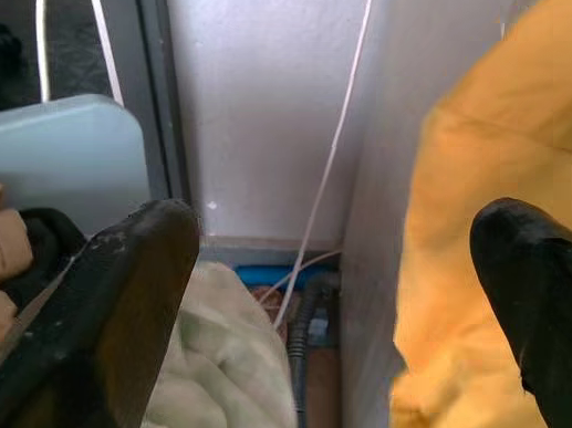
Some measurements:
Which is the more faraway one, the surface at x=340, y=291 or the surface at x=559, y=145? surface at x=340, y=291
Can you see whether the surface at x=230, y=111 or the surface at x=52, y=259 is farther from the camera? surface at x=230, y=111
distance from camera to the surface at x=257, y=104, in centimetres? Roughly is fine. 78
In this image, is the surface at x=170, y=298 over 4 cm away from the camera? yes
Quick one: depth of the surface at x=90, y=188, in centimetres? Roughly is fine. 38
I need the actual distance from the surface at x=257, y=104 to the surface at x=170, y=298, not the on-screen one. Answer in centimetres. Roughly is fine. 72
Now find how far the surface at x=559, y=145 is from the surface at x=52, y=259. Answer in centimetres. Roughly is fine. 28
